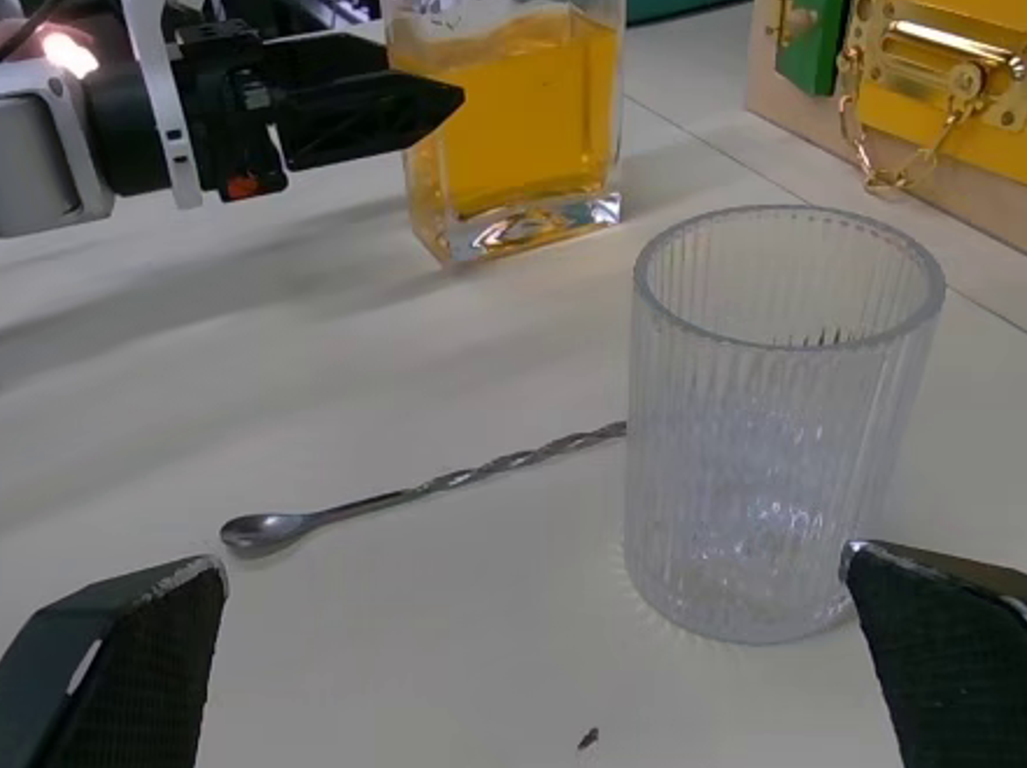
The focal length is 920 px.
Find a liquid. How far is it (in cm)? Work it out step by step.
Pixel: (513, 173)
Edges: (502, 26), (523, 246)
Size in the image = √((523 − 502)² + (246 − 26)²) = 221 px
True size ≈ 9.0 cm
Depth = focal length × true size / size in the image = 920 × 9.0 / 221 = 37.5 cm
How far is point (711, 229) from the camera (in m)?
0.232
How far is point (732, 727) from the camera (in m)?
0.227
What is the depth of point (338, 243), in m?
0.438
